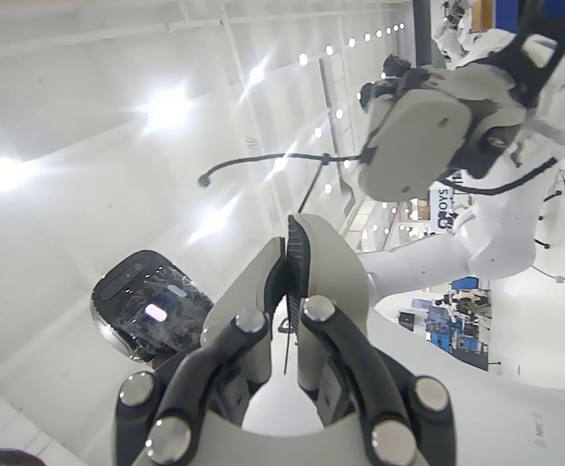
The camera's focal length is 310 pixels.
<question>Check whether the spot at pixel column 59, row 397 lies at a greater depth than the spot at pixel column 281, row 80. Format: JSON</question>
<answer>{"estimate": false}</answer>
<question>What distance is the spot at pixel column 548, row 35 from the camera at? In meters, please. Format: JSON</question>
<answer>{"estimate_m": 0.18}</answer>
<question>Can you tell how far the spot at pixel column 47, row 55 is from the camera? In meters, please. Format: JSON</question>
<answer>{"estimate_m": 3.58}</answer>
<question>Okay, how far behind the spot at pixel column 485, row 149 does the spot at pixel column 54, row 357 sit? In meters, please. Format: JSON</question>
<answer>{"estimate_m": 3.80}</answer>
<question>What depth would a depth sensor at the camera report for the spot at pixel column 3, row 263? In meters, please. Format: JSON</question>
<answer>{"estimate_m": 3.65}</answer>
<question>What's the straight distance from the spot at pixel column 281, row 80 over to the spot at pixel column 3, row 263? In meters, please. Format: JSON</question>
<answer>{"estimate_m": 5.12}</answer>
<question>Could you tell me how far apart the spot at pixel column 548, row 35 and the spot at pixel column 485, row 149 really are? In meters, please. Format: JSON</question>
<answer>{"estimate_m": 0.08}</answer>
